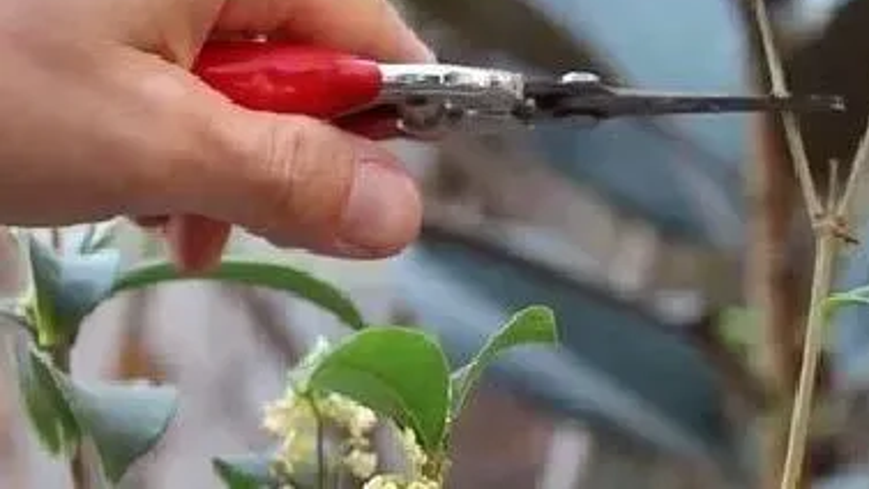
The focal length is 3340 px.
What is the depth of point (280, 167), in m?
0.623
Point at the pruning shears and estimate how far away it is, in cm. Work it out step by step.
Position in the image: (443, 91)
Endpoints: (194, 72), (840, 109)
Size in the image = sqrt((840 - 194)**2 + (109 - 72)**2) = 647 px
Actual size ~ 12.4 cm
Distance from the camera = focal length * actual size / size in the image = 3340 * 12.4 / 647 = 64.0 cm
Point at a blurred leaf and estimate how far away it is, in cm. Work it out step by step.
Position in the image: (591, 349)
Endpoints: (406, 252), (738, 432)
Size in the image = sqrt((738 - 406)**2 + (432 - 252)**2) = 378 px
Actual size ~ 11.3 cm
Distance from the camera = focal length * actual size / size in the image = 3340 * 11.3 / 378 = 99.8 cm
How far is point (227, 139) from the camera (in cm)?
61.6
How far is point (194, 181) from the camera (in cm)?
61.5
